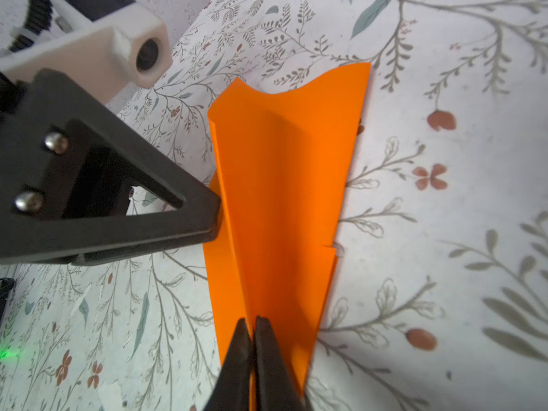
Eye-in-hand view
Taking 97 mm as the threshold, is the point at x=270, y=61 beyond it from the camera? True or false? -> True
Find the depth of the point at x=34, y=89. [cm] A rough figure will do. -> 7
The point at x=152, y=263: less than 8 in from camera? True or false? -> True
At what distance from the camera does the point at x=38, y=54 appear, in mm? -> 92
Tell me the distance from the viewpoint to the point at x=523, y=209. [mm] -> 80
